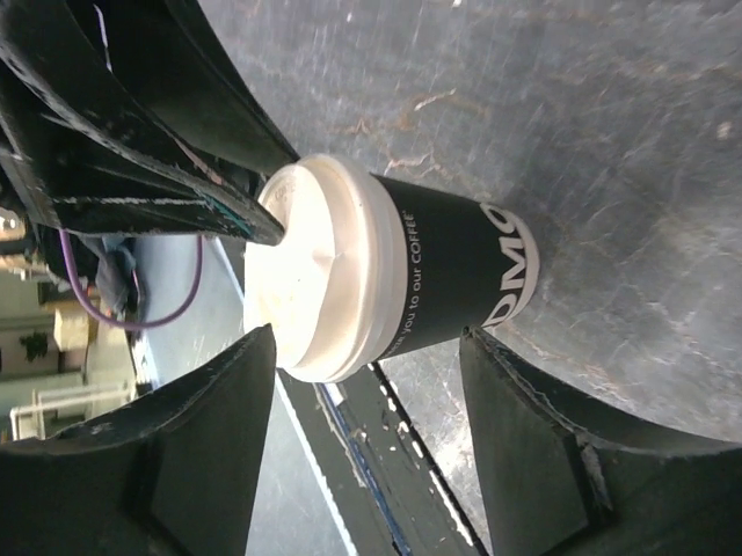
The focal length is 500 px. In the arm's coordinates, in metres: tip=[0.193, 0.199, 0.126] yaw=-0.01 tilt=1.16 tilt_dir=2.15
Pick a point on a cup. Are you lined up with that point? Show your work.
Cup: pixel (400, 265)
Spot straight below the gripper: (583, 314)
Offset right in the picture ≈ -0.008 m
Offset up in the picture ≈ 0.021 m
Picture right, in the arm's axes = (cos(yaw), sin(yaw)) = (cos(-0.01), sin(-0.01)) = (1.000, -0.010)
Picture up, in the arm's axes = (-sin(yaw), cos(yaw)) = (0.010, 1.000)
Move = offset right · picture right + offset up · picture up = -0.008 · (1.000, -0.010) + 0.021 · (0.010, 1.000) = (-0.008, 0.021) m
Target = tip + move = (0.193, 0.199) + (-0.008, 0.021) = (0.185, 0.220) m
Distance to move = √((-0.008)² + 0.021²) = 0.022 m
Lined up (within 0.02 m)? 0.022 ≥ 0.02, so no
